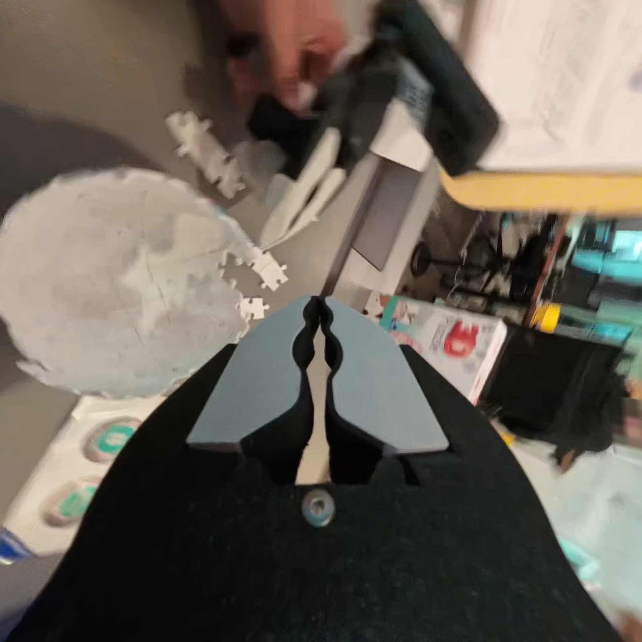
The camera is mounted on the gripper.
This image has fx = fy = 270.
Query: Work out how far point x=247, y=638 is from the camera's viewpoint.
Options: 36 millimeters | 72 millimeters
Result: 36 millimeters
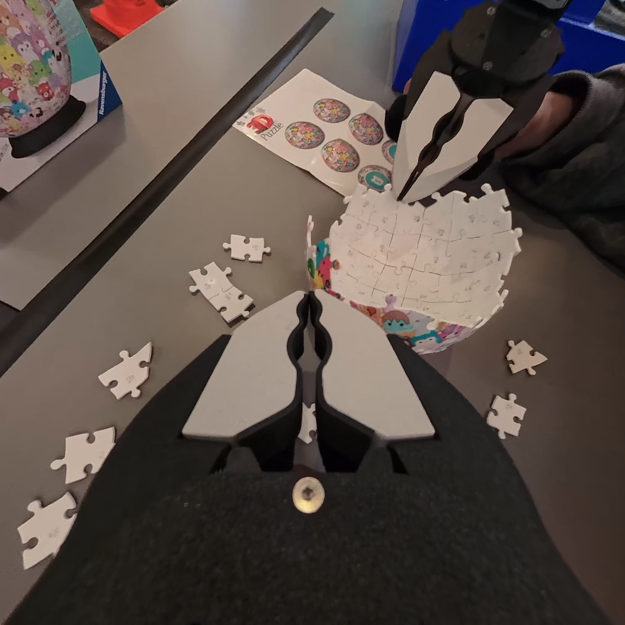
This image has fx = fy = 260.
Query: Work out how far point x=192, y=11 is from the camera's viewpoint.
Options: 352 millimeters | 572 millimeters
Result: 352 millimeters
